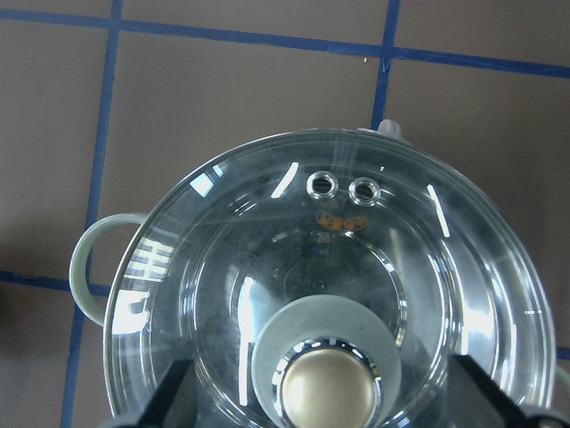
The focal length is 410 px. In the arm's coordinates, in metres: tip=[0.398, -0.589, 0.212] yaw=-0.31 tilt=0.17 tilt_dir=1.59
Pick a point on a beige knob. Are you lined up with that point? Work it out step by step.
Beige knob: at (327, 390)
Going straight down, the gripper lands at: (318, 366)
Error right in the picture ≈ 0.004 m
Error up in the picture ≈ -0.008 m
Picture right, in the arm's axes = (cos(yaw), sin(yaw)) = (cos(-0.31), sin(-0.31)) = (0.952, -0.305)
Picture up, in the arm's axes = (-sin(yaw), cos(yaw)) = (0.305, 0.952)
Move = error right × picture right + error up × picture up = 0.004 × (0.952, -0.305) + (-0.008) × (0.305, 0.952) = (0.001, -0.009) m
New position = tip + move = (0.398, -0.589) + (0.001, -0.009) = (0.399, -0.598) m
Distance to move = √(0.001² + (-0.009)²) = 0.009 m
Lined up (within 0.02 m)? 0.009 < 0.02, so yes
